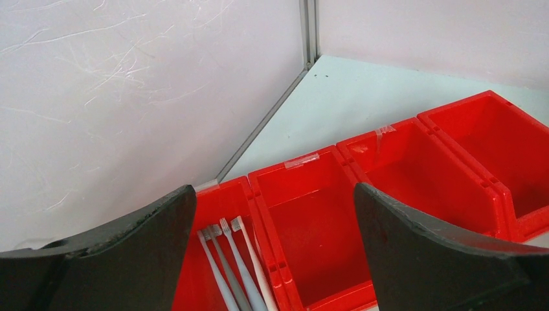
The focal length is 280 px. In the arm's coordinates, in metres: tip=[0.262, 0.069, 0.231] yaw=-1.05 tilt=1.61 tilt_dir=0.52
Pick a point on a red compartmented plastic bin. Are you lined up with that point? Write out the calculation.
Red compartmented plastic bin: pixel (302, 188)
Spot straight below the gripper: (299, 284)
Offset right in the image ~ 0.008 m
Offset up in the image ~ 0.143 m
Image right, in the arm's axes = (cos(yaw), sin(yaw)) = (cos(-1.05), sin(-1.05)) = (0.498, -0.867)
Image up, in the arm's axes = (-sin(yaw), cos(yaw)) = (0.867, 0.498)
Move = offset right * image right + offset up * image up = 0.008 * (0.498, -0.867) + 0.143 * (0.867, 0.498) = (0.128, 0.064) m
Goal = tip + move = (0.262, 0.069) + (0.128, 0.064) = (0.390, 0.133) m
Distance to move = sqrt(0.128**2 + 0.064**2) = 0.143 m
Lined up (within 0.02 m)? 0.143 >= 0.02, so no
